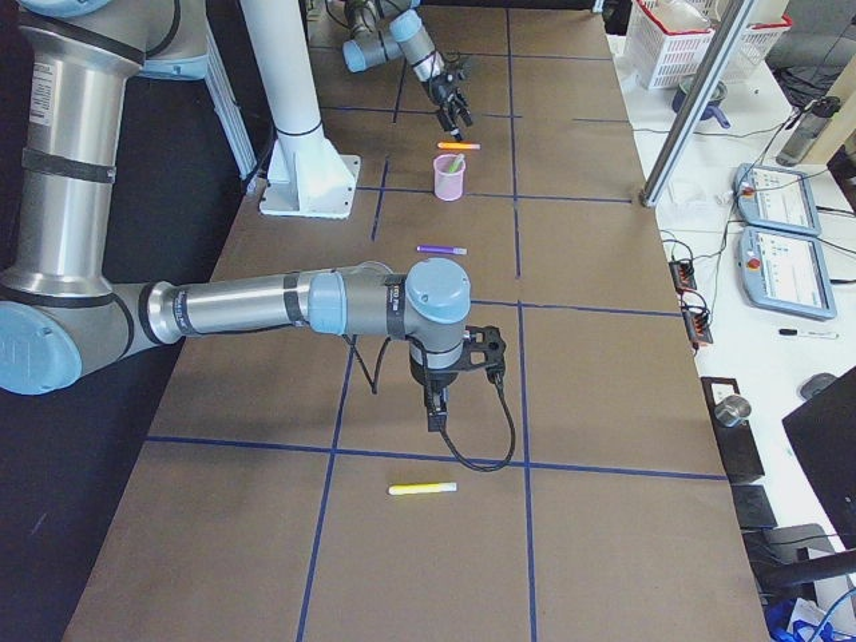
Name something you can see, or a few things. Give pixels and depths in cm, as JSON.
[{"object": "yellow highlighter pen", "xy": [408, 487], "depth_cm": 97.2}, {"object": "orange highlighter pen", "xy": [443, 145], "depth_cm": 160.4}, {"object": "black monitor", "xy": [820, 431], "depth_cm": 91.4}, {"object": "white pillar with base", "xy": [308, 177], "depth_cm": 138.3}, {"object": "white tissue paper", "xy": [680, 190], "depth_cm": 162.3}, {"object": "aluminium frame post", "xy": [728, 20], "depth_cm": 103.3}]
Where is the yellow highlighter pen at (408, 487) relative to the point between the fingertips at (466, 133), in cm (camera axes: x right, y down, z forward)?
-14.2, 83.4, -37.4
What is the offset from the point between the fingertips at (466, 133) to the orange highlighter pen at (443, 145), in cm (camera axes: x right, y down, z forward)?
-5.4, -5.5, 25.9
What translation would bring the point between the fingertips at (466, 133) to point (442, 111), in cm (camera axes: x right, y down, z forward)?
-6.8, -2.0, -9.3
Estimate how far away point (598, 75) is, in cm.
185.7
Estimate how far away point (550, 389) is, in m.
1.104
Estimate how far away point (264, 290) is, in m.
0.713
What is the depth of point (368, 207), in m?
1.439
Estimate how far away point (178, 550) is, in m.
0.916
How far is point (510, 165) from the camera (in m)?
1.548
